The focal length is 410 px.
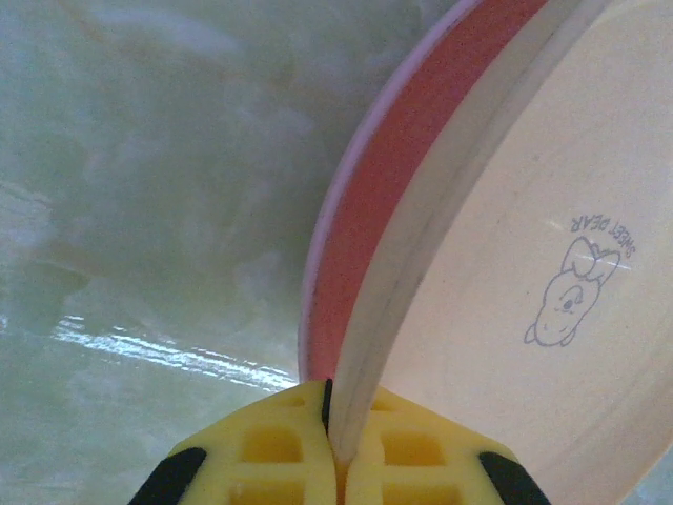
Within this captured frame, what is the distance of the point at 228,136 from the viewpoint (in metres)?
0.101

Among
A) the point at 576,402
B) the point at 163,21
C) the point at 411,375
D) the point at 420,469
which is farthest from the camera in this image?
the point at 576,402

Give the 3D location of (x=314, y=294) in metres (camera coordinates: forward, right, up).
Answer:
(0.117, -0.006, -0.012)

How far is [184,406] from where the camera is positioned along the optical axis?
121 millimetres

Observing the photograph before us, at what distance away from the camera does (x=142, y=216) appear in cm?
10.0

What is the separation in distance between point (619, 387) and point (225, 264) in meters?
0.159

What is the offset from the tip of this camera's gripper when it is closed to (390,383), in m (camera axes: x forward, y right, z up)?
(0.010, 0.013, -0.004)

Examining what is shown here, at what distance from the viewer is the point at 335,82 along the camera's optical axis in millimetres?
106

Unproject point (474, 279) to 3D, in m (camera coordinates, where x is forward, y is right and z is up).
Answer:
(0.106, 0.036, -0.007)

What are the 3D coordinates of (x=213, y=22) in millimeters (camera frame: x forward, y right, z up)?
(92, -27, 51)

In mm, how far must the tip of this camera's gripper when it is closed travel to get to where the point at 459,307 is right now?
37

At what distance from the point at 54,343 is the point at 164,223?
41mm

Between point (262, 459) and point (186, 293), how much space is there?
5.4 centimetres

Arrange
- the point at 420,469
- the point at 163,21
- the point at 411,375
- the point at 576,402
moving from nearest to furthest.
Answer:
the point at 420,469, the point at 163,21, the point at 411,375, the point at 576,402

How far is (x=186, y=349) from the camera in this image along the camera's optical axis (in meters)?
0.116

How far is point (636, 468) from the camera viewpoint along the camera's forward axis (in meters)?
0.164

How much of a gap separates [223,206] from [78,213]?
33mm

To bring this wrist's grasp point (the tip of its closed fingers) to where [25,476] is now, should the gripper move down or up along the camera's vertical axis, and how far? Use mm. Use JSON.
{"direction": "down", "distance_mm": 30}

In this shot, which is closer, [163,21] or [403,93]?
[163,21]

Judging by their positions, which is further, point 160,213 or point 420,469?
point 160,213

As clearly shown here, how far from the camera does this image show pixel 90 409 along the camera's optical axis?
11.1cm

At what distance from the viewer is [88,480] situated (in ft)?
0.385

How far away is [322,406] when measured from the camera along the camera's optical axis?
0.077 metres

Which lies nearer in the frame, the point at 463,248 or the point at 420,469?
the point at 420,469

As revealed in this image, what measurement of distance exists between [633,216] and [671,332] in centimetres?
6.8

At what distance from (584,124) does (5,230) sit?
136mm

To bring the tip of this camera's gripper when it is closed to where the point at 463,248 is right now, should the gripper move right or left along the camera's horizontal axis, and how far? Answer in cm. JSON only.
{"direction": "right", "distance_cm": 2.9}
